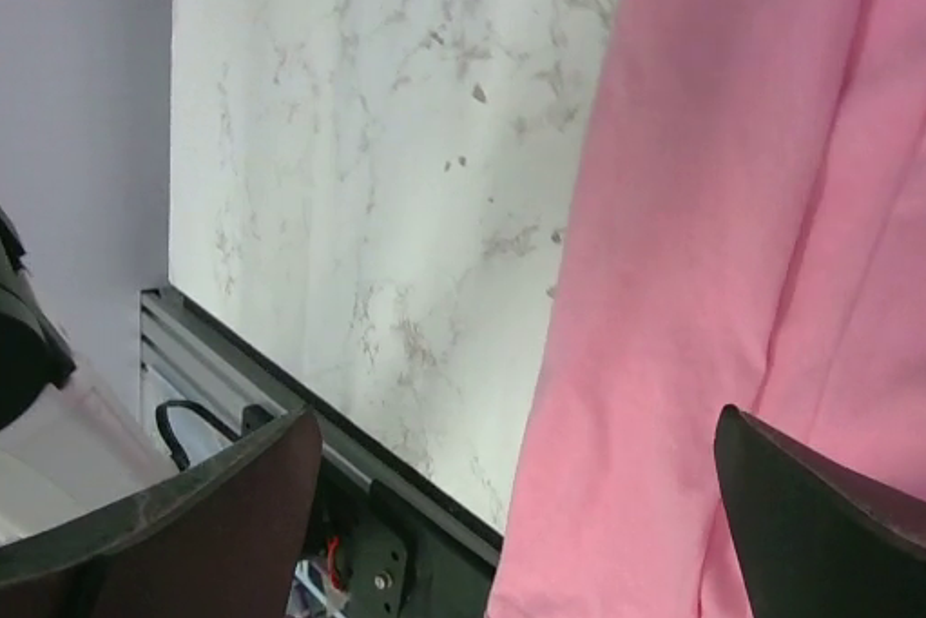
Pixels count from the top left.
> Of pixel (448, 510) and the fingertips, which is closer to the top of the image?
the fingertips
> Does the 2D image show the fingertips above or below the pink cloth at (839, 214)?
below
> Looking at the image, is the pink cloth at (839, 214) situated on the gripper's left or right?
right
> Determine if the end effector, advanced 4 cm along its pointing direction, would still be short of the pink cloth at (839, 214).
yes
